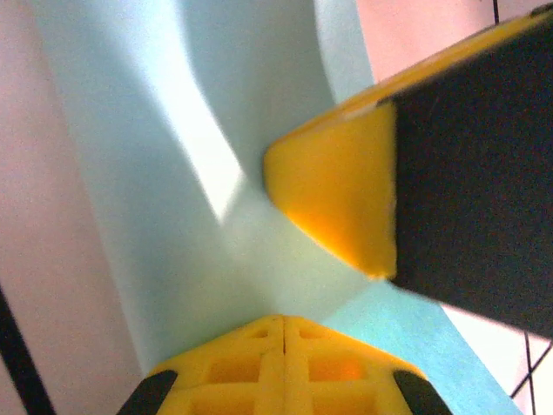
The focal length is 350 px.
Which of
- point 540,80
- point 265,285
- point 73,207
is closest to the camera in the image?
point 540,80

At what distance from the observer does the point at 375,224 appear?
0.205 feet

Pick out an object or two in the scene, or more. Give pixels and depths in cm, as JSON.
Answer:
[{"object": "curved paper", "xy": [172, 173], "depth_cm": 7.7}]

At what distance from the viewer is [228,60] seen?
83mm

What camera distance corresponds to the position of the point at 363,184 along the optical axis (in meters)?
0.061

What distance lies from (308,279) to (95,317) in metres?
0.056

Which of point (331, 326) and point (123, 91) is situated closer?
point (123, 91)

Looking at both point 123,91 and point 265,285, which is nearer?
point 123,91

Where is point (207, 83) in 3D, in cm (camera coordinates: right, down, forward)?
(-1.6, -2.9, 8.1)

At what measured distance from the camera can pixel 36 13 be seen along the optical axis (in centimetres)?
6.2

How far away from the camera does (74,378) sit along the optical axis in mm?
68

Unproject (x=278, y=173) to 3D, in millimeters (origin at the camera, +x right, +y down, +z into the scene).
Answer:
(0, -8, 83)

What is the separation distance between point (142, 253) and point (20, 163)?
0.028 m

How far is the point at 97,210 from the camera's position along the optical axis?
0.227ft

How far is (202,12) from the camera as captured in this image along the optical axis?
0.260 feet

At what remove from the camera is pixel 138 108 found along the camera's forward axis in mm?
73

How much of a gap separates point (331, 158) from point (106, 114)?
0.151 ft

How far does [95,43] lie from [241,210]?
0.047m
